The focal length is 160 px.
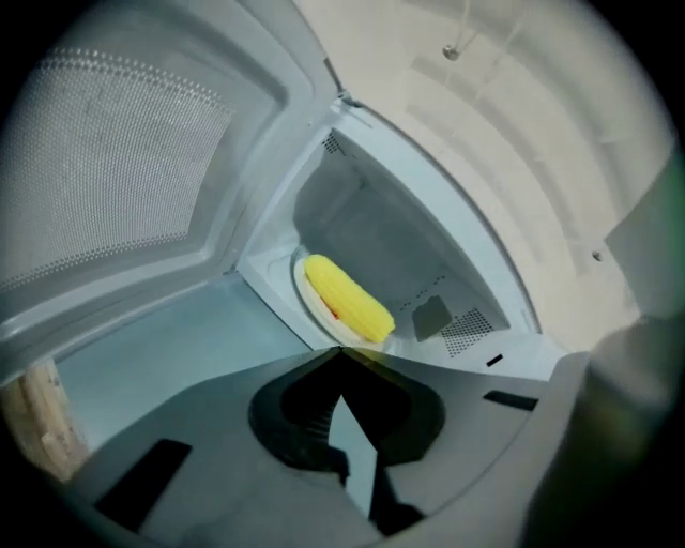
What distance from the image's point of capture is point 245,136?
0.088 metres

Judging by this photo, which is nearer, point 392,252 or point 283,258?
point 283,258

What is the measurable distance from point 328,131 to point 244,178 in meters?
0.091

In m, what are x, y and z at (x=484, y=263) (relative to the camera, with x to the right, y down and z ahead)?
(0.136, -0.007, 0.126)

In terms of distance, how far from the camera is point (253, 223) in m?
0.169

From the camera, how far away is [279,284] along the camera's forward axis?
21.1 cm

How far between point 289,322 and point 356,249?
0.265 meters

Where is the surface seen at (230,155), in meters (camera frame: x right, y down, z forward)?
(-0.084, -0.087, 0.092)

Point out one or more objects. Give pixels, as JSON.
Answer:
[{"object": "white turntable plate", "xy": [310, 306]}, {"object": "yellow corn cob", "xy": [347, 298]}]

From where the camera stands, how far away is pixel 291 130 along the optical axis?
0.107 meters

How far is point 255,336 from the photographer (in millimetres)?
172

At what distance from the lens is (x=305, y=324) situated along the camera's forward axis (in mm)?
199

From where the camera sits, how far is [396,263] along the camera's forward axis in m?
0.397

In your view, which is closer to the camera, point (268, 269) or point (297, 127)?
point (297, 127)

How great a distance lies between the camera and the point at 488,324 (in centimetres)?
15.7

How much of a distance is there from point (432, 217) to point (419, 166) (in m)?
0.047

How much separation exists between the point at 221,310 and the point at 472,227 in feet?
0.906

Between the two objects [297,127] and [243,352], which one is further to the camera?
[243,352]
